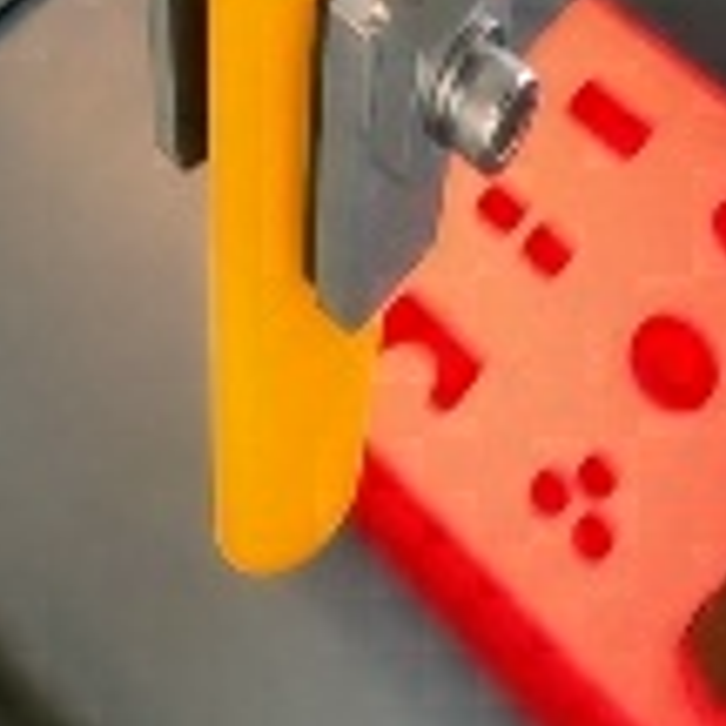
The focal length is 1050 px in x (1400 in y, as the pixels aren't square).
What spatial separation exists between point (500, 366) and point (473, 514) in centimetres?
5.3

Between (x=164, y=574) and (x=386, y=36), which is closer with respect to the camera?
(x=386, y=36)

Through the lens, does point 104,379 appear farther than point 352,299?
Yes

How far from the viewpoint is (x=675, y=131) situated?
503 millimetres

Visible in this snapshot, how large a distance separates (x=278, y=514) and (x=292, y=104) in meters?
0.07

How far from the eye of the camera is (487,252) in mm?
459

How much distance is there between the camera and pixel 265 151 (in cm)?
13.8

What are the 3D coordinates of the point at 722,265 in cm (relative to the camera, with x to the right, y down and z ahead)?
(15.4, -3.1, 47.2)

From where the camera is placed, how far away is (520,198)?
18.66 inches

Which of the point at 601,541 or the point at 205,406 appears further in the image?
the point at 205,406

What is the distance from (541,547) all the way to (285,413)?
0.25 m

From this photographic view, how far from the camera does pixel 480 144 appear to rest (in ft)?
0.39

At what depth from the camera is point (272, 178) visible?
0.460 feet

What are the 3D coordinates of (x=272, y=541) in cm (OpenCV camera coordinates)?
(-1.7, 2.5, 19.4)

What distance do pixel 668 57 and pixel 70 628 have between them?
1.125 feet

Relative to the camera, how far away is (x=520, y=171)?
1.577ft

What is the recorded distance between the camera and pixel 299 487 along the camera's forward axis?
7.33 inches

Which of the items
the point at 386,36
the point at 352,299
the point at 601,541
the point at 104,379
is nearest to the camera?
the point at 386,36

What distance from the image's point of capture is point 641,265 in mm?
466

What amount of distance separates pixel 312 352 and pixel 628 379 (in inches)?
11.79

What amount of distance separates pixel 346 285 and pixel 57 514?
0.32 meters

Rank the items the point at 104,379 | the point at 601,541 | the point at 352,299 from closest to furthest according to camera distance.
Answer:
the point at 352,299
the point at 601,541
the point at 104,379

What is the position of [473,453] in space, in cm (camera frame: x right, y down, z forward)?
(4.2, 2.7, 41.6)
